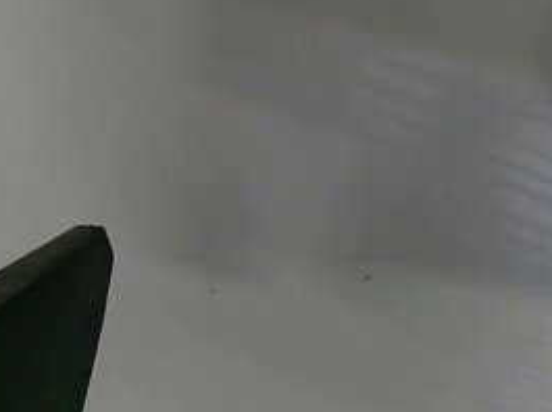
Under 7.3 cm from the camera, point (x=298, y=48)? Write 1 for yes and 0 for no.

0

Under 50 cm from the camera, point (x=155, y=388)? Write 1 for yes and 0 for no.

1

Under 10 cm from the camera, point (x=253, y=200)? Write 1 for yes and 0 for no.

0

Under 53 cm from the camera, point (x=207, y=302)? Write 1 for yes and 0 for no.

1

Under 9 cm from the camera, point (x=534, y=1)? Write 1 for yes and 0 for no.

0

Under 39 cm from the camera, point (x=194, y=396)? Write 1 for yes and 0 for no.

1

